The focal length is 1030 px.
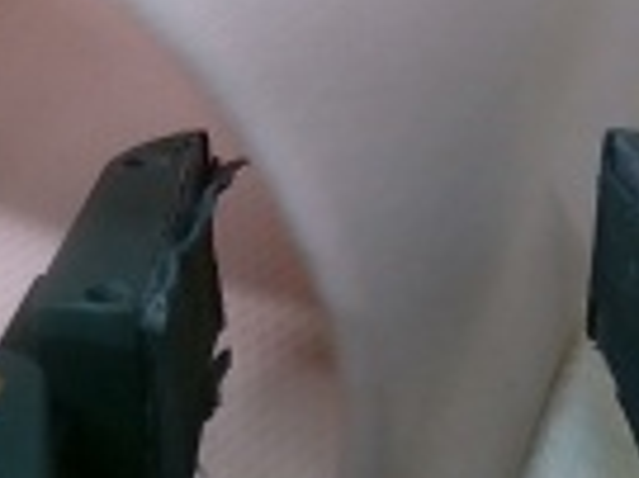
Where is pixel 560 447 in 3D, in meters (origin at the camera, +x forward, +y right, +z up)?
(0.130, 0.030, -0.026)

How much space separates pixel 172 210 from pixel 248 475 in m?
0.05

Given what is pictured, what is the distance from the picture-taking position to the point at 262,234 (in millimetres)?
137

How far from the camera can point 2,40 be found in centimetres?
15.7

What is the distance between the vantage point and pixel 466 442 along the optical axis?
0.328 ft

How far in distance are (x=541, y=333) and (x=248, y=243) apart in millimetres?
43

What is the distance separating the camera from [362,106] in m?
0.08

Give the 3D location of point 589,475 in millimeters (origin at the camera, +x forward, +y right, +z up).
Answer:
(130, 33, -29)

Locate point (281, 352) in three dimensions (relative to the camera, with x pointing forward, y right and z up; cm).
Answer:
(13.3, -0.5, -1.4)

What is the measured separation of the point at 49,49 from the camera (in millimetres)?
160

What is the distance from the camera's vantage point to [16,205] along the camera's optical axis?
0.16 meters

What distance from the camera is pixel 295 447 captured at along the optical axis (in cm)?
13.1

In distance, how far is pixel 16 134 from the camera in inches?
6.32

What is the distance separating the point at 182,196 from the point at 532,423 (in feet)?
0.20

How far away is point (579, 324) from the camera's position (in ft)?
0.41
